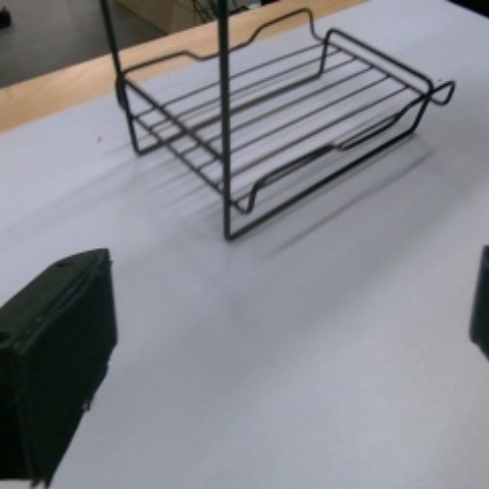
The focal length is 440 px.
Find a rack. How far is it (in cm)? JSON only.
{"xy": [272, 127], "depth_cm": 35.2}
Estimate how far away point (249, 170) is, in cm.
31.8
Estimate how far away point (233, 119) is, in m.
0.357
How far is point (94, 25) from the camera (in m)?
1.763
